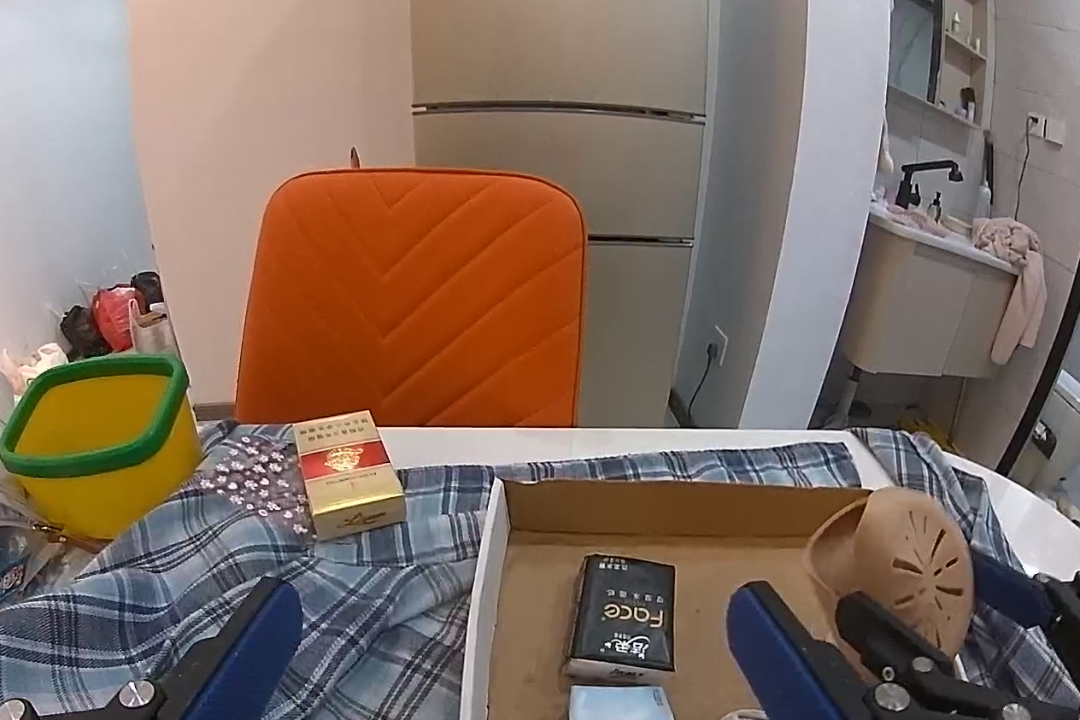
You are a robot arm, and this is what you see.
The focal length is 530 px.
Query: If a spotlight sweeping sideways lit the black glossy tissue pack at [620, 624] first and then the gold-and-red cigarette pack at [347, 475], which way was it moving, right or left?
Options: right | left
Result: left
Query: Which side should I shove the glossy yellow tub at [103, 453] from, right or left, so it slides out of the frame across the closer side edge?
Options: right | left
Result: right
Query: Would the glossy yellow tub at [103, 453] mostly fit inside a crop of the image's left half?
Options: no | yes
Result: yes
